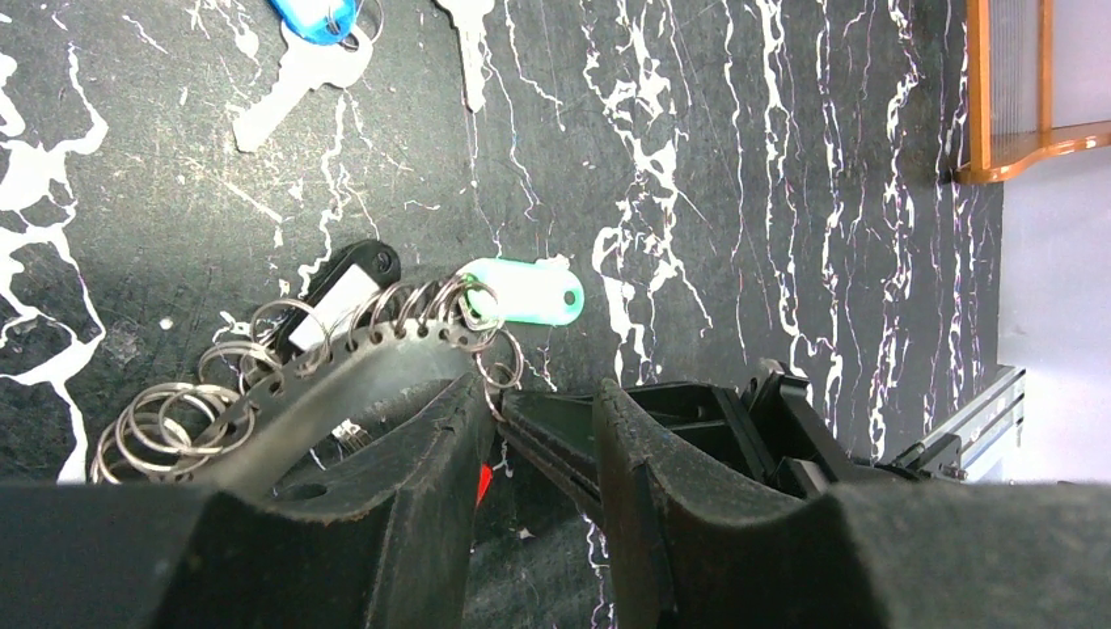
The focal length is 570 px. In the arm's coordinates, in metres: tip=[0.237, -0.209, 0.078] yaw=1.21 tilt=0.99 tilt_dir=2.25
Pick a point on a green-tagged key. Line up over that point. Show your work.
Green-tagged key: pixel (537, 288)
Going straight down, the gripper lands at: (436, 361)
Offset right in the image ≈ 0.043 m
Offset up in the image ≈ 0.025 m
Image right, in the arm's axes = (cos(yaw), sin(yaw)) = (cos(1.21), sin(1.21)) = (0.353, 0.936)
Image up, in the arm's axes = (-sin(yaw), cos(yaw)) = (-0.936, 0.353)
Move = offset right × image right + offset up × image up = 0.043 × (0.353, 0.936) + 0.025 × (-0.936, 0.353) = (-0.008, 0.049) m
Goal = tip + move = (0.237, -0.209) + (-0.008, 0.049) = (0.229, -0.160) m
Distance to move = √((-0.008)² + 0.049²) = 0.050 m
Lined up before moving (within 0.02 m)? 0.050 ≥ 0.02, so no
